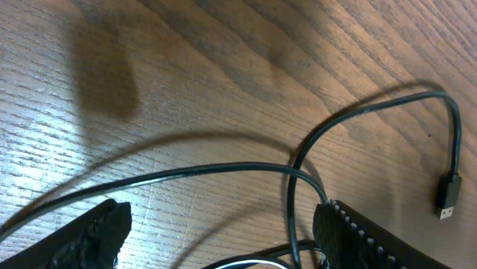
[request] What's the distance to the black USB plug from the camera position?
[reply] ~216 mm
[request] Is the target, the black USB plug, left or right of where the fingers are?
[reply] right
